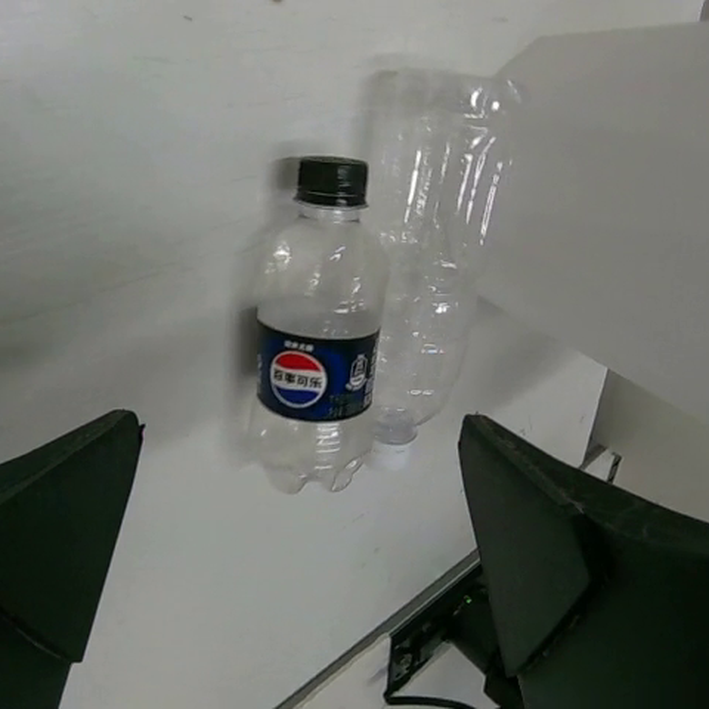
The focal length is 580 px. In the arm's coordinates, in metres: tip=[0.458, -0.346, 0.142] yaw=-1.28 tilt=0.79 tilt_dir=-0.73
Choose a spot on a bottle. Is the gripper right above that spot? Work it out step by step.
Bottle: at (322, 279)
Where the gripper would land: (110, 291)
Offset right in the image ≈ 0.077 m
Offset up in the image ≈ -0.003 m
Image right, in the arm's axes = (cos(yaw), sin(yaw)) = (cos(-1.28), sin(-1.28)) = (0.287, -0.958)
Image up, in the arm's axes = (-sin(yaw), cos(yaw)) = (0.958, 0.287)
Move = offset right × image right + offset up × image up = 0.077 × (0.287, -0.958) + (-0.003) × (0.958, 0.287) = (0.019, -0.075) m
Goal = tip + move = (0.458, -0.346) + (0.019, -0.075) = (0.477, -0.421) m
Distance to move = √(0.019² + (-0.075)²) = 0.077 m
Lined up (within 0.02 m)? 0.077 ≥ 0.02, so no
